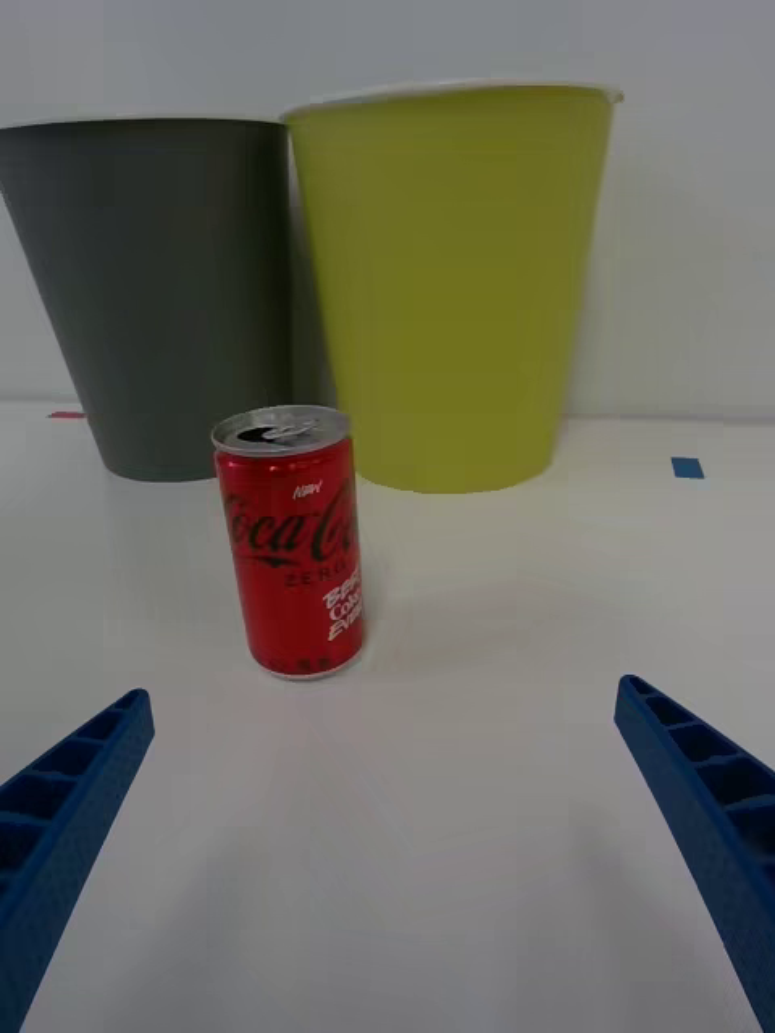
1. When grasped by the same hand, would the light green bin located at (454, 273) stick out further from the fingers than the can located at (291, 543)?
yes
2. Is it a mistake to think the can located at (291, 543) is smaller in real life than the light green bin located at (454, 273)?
no
